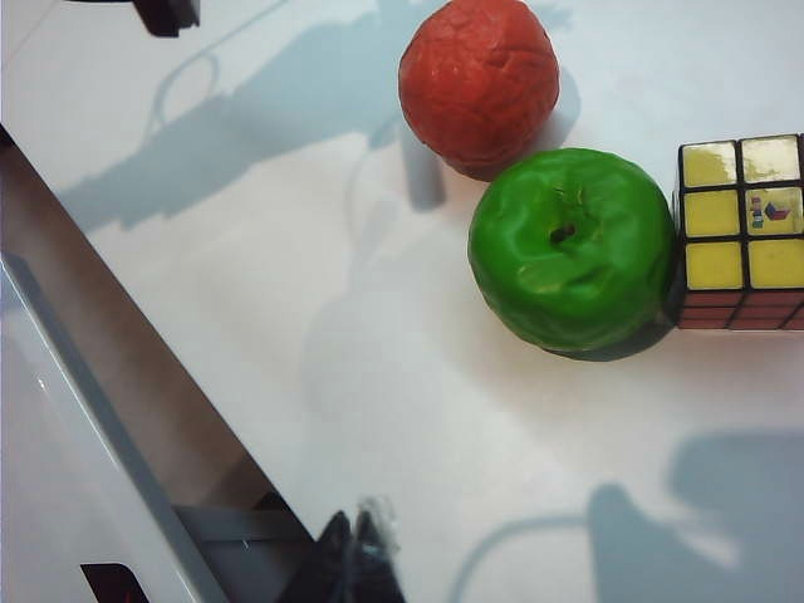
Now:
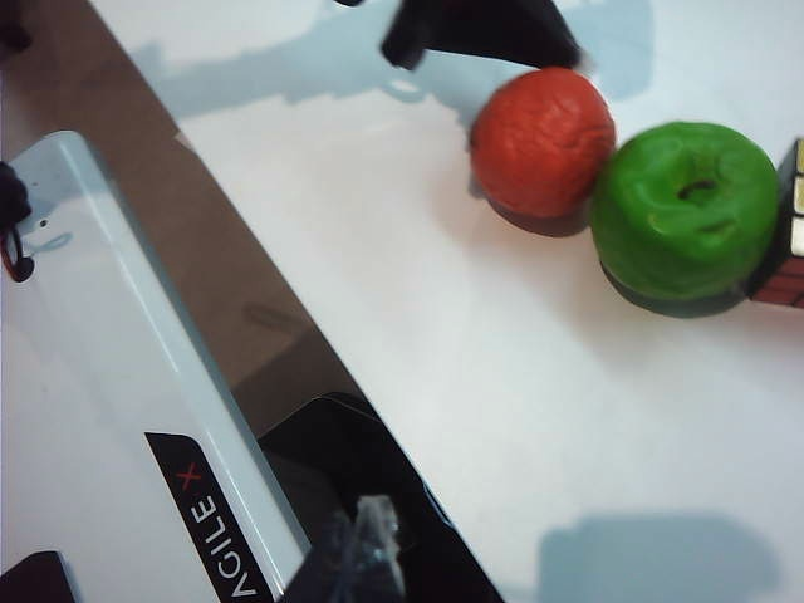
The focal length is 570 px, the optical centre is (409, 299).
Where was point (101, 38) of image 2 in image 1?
hidden
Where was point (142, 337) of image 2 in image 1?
[68, 460]
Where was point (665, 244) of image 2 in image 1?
[539, 303]
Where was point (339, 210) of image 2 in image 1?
[239, 292]
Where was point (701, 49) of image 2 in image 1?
[587, 44]
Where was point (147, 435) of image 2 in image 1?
[83, 567]
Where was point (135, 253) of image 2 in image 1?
[54, 369]
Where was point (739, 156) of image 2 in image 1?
[607, 184]
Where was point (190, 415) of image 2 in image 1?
[120, 540]
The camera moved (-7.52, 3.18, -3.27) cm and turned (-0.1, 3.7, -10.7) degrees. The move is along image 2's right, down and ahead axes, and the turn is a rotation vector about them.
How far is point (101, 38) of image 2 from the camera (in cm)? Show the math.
Match in image 1: hidden, so can't triangulate
Depth ≈ 166.1 cm
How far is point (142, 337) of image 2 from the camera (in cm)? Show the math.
Match in image 1: (68, 460)
Lens distortion: small
With the camera's turn undone = (68, 460) rotated by (0.1, -3.7, 10.7) degrees = (-9, 393)
Parallax in x = -9 − 142 = -151 px
Pixels from centre = -9 − 409 = -418 px
Depth = (focal length × move right − pixels from centre × move ahead) ÷ parallax = (570 × (-7.52) − (-418) × (-3.27)) ÷ (-151) = (-4286.4 − 1366.86) ÷ (-151) = -5653.26 ÷ (-151) = 37.4 cm
